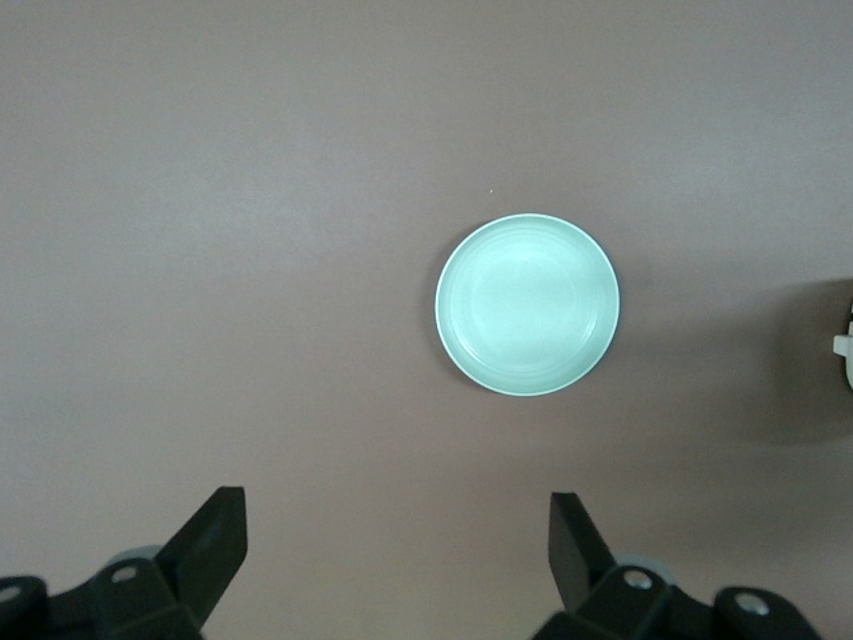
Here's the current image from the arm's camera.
Any idea how wide the green plate is (inches)? Roughly is fine. Reply in plain English.
Answer: About 7 inches.
How far away from the viewer does the green plate sit (inches)? Roughly is fine. Reply in plain English.
Answer: Looks like 21 inches.
